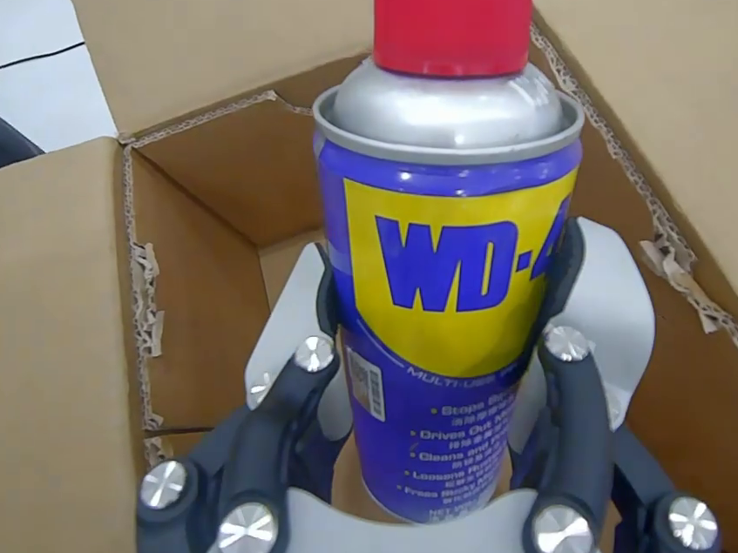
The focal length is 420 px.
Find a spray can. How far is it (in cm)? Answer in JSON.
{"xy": [448, 149], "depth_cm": 7.8}
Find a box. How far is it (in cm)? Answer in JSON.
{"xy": [79, 308], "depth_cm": 17.2}
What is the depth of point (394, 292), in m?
0.094
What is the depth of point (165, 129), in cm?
21.5
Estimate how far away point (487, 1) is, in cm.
7.6
